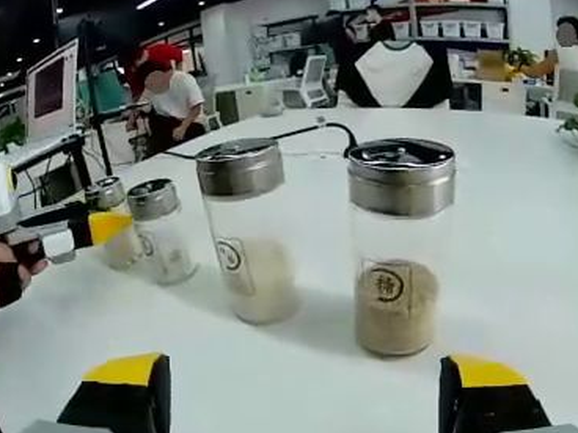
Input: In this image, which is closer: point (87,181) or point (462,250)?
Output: Point (462,250).
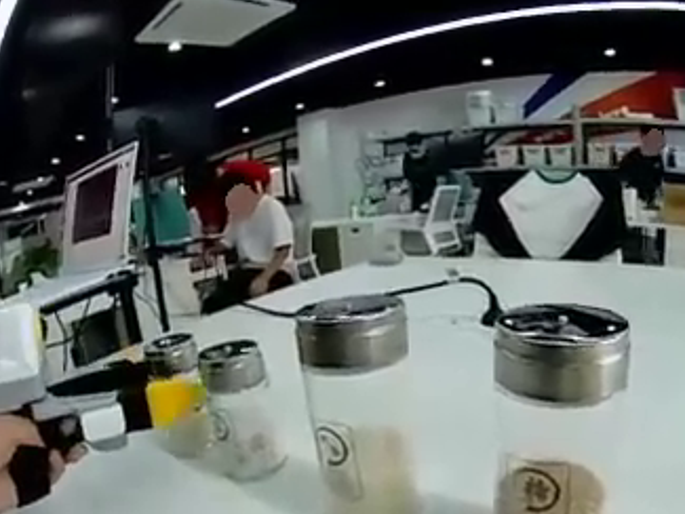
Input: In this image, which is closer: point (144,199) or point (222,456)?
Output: Point (222,456).
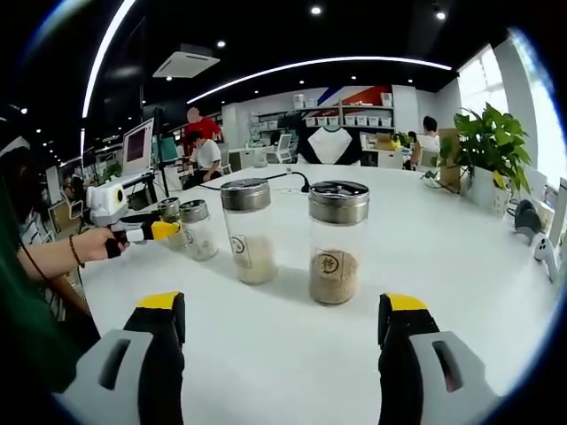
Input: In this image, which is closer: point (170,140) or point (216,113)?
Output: Point (170,140).
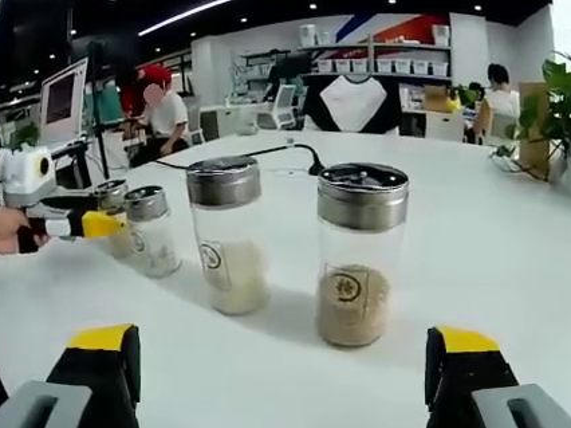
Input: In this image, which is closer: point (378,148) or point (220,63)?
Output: Point (378,148).
